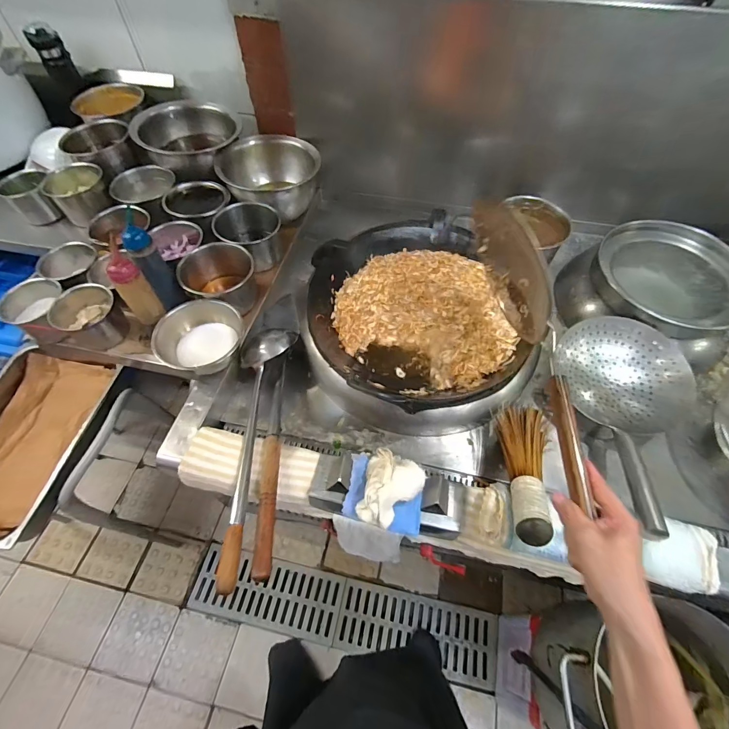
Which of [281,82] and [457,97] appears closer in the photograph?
[281,82]

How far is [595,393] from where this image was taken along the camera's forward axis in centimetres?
78.3

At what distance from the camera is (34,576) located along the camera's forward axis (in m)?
1.301

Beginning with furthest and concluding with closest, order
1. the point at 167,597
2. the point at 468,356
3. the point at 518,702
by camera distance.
the point at 167,597 → the point at 518,702 → the point at 468,356

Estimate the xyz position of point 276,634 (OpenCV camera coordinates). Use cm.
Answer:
(-29.1, 89.3, 120.9)

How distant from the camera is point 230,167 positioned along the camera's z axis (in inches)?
39.59

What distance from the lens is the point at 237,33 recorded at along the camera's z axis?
0.993 metres

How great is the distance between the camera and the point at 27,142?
3.629ft

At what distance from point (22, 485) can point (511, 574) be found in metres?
1.552

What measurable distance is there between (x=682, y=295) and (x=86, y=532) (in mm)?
2022

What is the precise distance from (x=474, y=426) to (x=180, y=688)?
1.231 meters

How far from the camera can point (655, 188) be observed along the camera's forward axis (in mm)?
1047

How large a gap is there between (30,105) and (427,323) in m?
1.365

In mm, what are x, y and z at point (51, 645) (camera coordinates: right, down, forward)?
(-1019, 915, 1189)

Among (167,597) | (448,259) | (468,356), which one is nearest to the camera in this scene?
(468,356)

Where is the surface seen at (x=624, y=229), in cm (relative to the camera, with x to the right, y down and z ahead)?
(61.6, -32.0, 86.5)

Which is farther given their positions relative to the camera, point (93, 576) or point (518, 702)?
point (93, 576)

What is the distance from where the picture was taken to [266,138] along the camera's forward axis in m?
0.998

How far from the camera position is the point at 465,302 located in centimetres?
76.4

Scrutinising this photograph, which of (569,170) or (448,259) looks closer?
(448,259)

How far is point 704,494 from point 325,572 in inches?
43.67

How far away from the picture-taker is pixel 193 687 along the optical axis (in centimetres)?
112.8

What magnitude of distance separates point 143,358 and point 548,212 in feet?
3.446
